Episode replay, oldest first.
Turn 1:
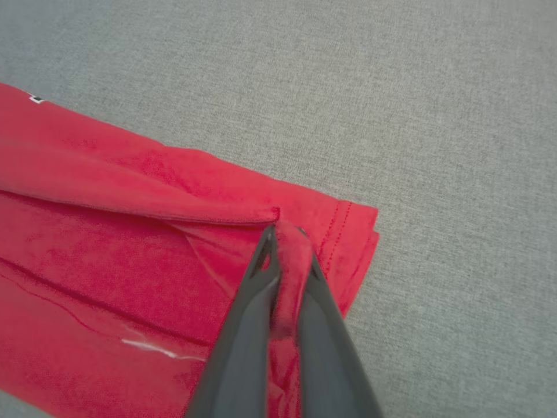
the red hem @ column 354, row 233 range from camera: 14.9 centimeters
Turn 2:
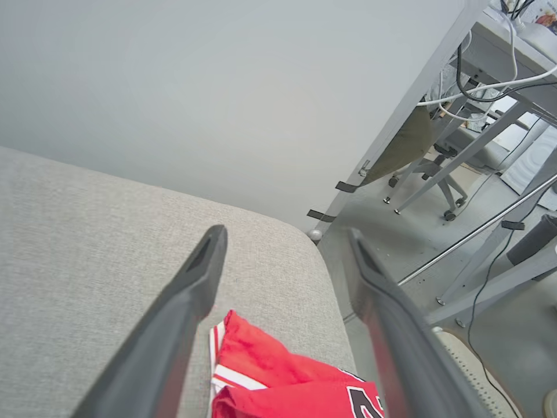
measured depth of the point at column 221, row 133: 53.6 centimeters
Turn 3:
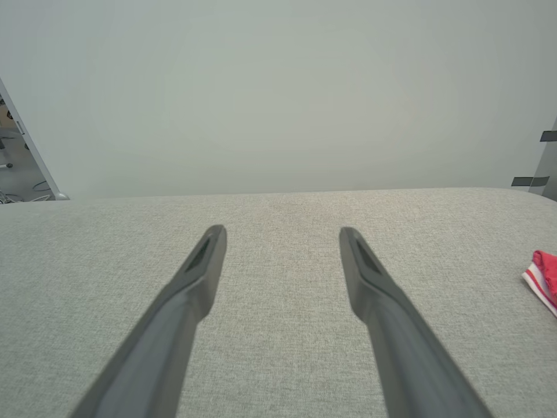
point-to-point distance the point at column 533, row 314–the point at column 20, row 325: 43.9 centimeters
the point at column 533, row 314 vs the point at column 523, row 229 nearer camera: the point at column 533, row 314
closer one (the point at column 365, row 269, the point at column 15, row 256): the point at column 365, row 269
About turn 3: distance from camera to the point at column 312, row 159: 61.9 centimeters
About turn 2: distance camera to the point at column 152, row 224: 35.1 centimeters
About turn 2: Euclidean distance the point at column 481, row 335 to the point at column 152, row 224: 120.4 centimeters
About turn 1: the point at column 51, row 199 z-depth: 16.2 centimeters
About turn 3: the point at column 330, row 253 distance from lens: 30.0 centimeters
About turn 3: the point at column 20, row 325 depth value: 24.6 centimeters
